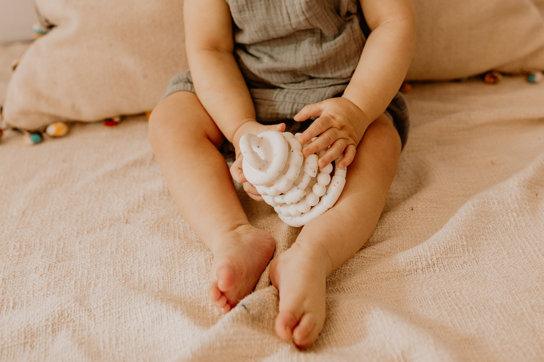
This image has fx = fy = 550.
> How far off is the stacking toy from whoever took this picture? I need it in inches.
17.9 inches.
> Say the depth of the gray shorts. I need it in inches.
22.2 inches.
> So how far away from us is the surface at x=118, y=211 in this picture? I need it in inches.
21.9 inches.
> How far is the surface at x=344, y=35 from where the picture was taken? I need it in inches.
22.1 inches.
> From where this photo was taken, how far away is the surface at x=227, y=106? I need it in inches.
21.9 inches.
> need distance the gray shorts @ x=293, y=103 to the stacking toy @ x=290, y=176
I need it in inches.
5.3 inches.
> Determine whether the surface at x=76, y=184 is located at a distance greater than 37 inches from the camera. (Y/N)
N.
